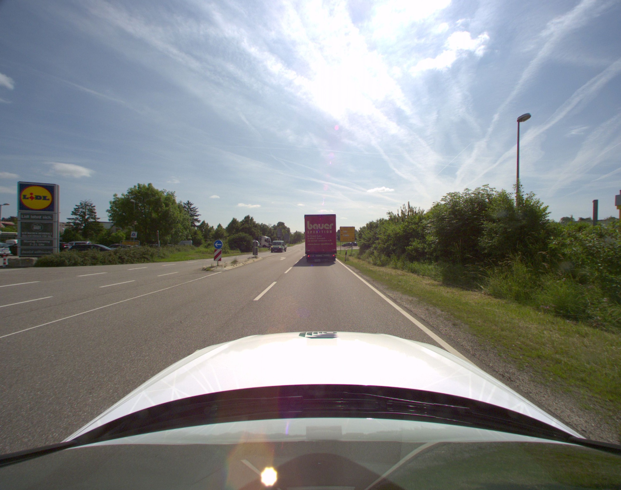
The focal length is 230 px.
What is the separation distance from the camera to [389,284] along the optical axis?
8.74 metres

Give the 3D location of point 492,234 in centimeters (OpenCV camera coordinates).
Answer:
(630, -32, 822)

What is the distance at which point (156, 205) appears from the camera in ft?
88.3

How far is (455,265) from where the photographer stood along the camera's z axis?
9645mm

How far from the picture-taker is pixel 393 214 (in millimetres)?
29975

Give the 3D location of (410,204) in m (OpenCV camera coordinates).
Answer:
(11.82, -4.76, 28.68)

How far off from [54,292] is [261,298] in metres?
7.34

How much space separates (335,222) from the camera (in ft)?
61.2

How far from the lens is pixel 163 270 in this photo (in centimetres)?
1425

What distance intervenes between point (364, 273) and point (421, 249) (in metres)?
4.02

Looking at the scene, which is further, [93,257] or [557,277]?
[93,257]

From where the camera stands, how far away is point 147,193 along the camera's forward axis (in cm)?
2554

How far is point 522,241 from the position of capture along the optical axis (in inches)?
294

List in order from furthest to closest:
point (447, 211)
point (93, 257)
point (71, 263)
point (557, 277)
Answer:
point (93, 257), point (71, 263), point (447, 211), point (557, 277)

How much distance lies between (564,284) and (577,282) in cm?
44

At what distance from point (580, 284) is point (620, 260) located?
1.40 metres

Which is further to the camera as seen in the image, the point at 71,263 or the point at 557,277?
the point at 71,263

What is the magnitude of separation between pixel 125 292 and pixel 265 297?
15.5ft

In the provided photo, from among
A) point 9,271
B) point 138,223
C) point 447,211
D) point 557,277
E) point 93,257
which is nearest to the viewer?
point 557,277

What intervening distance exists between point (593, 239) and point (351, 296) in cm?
557

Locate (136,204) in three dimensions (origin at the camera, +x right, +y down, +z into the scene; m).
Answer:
(-19.37, -4.23, 25.22)

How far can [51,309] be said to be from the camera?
5721mm

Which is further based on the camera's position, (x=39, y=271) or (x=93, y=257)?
(x=93, y=257)
